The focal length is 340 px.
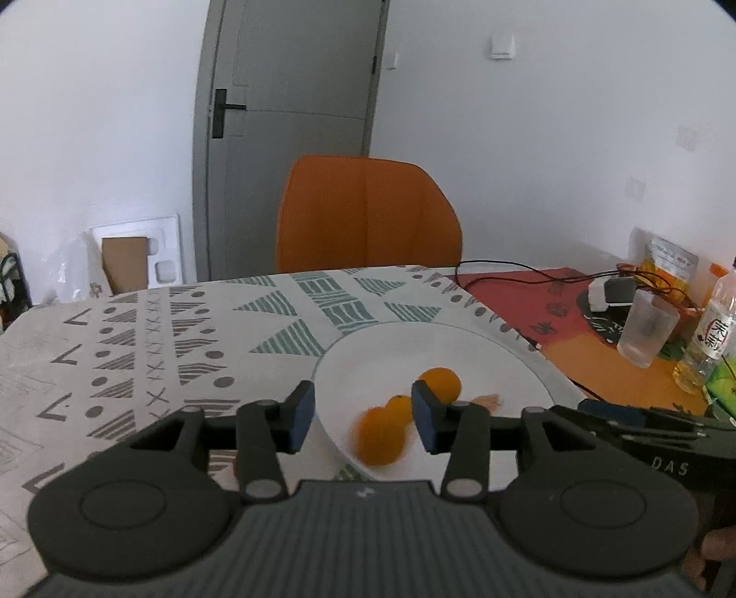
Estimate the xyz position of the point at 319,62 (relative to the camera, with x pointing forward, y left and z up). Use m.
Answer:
(1.332, 0.223, 1.185)

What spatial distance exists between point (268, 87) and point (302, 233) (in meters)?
1.110

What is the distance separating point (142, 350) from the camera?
303 millimetres

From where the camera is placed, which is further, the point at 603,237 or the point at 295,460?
the point at 603,237

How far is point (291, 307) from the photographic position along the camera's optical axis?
16.34 inches

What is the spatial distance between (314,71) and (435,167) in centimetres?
77.9

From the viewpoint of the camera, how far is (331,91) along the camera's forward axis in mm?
1436

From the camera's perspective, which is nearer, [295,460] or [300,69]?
[295,460]

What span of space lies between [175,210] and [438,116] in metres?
1.235

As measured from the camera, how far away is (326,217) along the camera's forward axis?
724mm

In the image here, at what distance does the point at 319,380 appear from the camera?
0.260 m

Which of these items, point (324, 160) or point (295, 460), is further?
point (324, 160)

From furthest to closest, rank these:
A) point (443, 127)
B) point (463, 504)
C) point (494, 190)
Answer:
point (443, 127) > point (494, 190) > point (463, 504)

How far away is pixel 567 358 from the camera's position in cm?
40.7

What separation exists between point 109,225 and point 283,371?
4.999ft

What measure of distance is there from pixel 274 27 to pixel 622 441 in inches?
70.36

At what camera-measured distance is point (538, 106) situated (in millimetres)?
792

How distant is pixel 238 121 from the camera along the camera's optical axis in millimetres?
1319

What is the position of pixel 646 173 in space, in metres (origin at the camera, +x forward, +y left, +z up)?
(0.565, -0.672, 0.322)

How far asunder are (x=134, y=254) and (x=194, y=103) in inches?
29.28

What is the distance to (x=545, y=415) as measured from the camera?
0.090 m

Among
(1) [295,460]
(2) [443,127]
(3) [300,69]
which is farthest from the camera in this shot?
(3) [300,69]

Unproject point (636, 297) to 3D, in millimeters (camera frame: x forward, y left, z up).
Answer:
(406, -416, 16)
